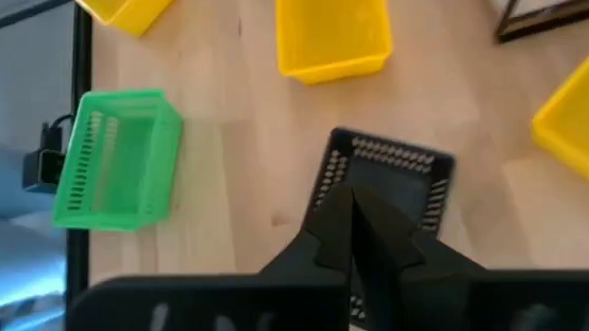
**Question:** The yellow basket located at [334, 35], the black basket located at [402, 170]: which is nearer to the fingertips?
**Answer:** black basket

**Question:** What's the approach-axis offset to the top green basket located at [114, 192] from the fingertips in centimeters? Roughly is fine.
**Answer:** 28

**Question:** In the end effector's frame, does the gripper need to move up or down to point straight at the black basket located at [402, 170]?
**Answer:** down

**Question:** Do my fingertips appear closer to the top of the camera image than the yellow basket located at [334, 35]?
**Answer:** no

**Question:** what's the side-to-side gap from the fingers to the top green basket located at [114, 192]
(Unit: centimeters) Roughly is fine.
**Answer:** left 27

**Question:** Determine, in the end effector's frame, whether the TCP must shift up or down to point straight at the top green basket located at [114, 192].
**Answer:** down

